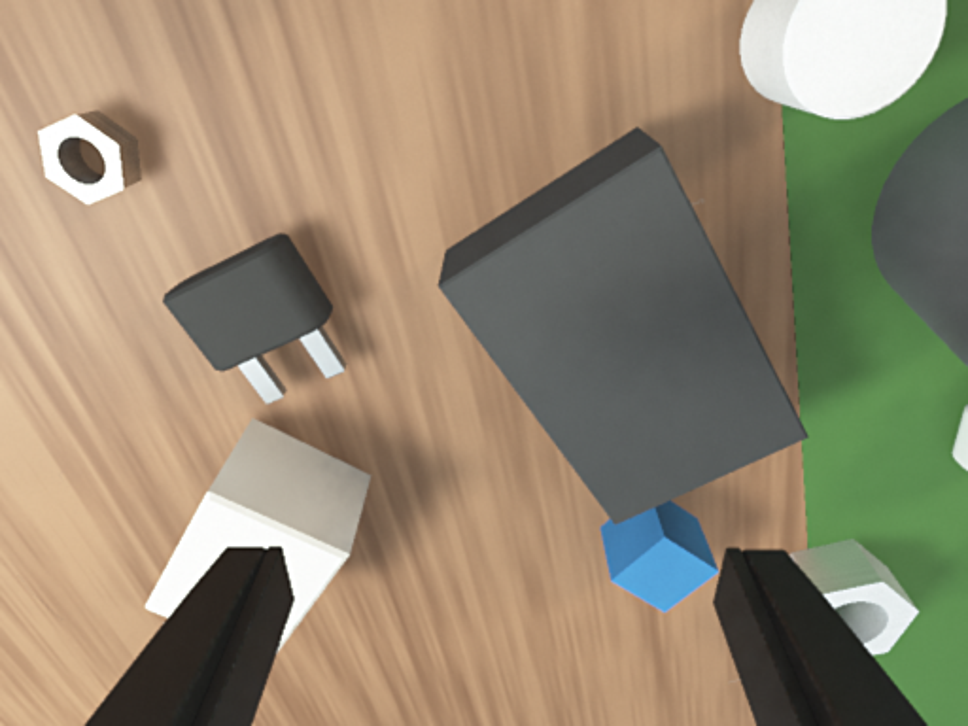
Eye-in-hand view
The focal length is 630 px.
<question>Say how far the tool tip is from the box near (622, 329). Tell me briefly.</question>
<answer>Something like 76 millimetres.</answer>
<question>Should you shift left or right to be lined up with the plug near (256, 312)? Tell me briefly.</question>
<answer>Left, that's it.</answer>
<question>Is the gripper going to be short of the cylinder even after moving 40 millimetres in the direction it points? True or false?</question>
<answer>true</answer>
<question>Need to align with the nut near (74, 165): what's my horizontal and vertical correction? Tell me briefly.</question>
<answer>114 millimetres left and 48 millimetres up, then it's aligned.</answer>
